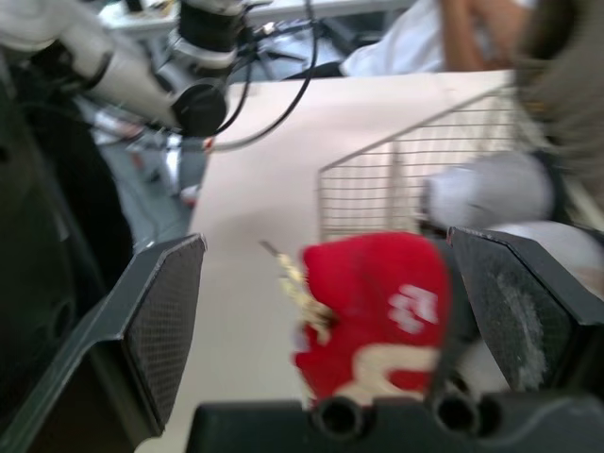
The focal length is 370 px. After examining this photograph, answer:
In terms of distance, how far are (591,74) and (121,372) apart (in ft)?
0.758

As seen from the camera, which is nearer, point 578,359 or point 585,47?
point 578,359

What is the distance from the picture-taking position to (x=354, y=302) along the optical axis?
5.44 inches

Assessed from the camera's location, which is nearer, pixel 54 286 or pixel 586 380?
pixel 586 380

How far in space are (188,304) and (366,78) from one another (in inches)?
30.07

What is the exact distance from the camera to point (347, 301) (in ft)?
0.455

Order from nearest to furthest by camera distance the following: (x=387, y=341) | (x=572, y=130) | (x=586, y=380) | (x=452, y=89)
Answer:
(x=586, y=380) → (x=387, y=341) → (x=572, y=130) → (x=452, y=89)

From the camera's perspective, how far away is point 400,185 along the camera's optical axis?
1.064 feet

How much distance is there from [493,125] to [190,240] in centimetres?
27.3

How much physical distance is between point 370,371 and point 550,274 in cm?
8.9

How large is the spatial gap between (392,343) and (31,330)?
0.283 meters

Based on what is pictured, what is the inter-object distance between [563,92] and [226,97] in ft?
1.014

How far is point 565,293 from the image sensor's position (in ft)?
0.204

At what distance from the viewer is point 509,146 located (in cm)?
28.7

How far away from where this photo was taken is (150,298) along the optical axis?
0.227 feet

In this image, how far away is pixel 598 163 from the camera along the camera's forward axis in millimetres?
196

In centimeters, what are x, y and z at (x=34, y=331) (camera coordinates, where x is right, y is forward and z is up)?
(-20.5, 28.5, -8.1)

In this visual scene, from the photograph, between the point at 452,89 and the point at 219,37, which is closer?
the point at 219,37

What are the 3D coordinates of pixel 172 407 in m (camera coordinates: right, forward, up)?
(-0.026, 0.076, -0.037)

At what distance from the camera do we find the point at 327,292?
139 millimetres

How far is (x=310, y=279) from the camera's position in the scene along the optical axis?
142mm

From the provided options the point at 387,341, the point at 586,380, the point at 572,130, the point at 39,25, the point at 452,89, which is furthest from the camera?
the point at 452,89

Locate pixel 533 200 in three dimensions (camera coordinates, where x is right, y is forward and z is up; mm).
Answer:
(113, 175, 13)
